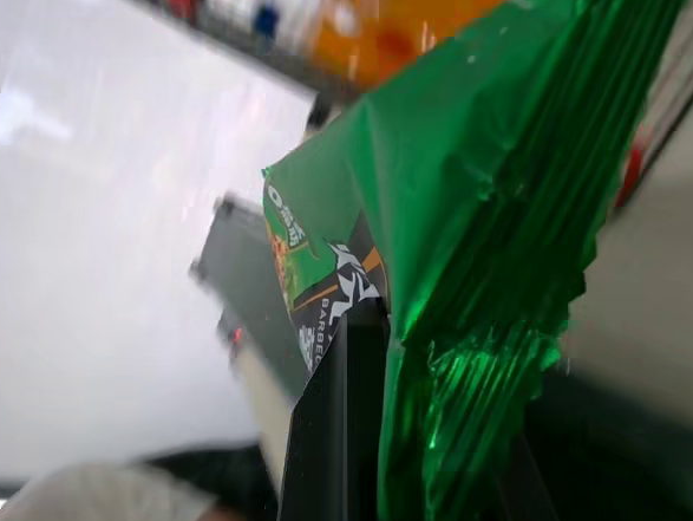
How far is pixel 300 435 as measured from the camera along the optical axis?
0.214 feet

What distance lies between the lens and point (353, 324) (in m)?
0.08

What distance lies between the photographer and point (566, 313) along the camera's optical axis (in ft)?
0.20

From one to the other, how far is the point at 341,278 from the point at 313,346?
1.05 inches

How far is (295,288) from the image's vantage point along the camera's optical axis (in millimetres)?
139

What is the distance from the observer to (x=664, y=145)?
217mm

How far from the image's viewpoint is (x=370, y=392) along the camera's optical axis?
6.6 cm

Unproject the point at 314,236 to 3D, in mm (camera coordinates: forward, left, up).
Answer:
(120, 8, 6)

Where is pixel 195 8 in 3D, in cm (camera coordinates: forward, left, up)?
(19.8, 6.5, 10.8)

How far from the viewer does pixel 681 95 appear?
217 millimetres

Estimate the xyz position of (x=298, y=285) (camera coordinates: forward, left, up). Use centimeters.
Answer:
(13.8, 1.4, -0.7)

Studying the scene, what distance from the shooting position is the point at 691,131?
208mm

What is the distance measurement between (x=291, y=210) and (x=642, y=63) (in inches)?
4.08

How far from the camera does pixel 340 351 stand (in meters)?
0.07
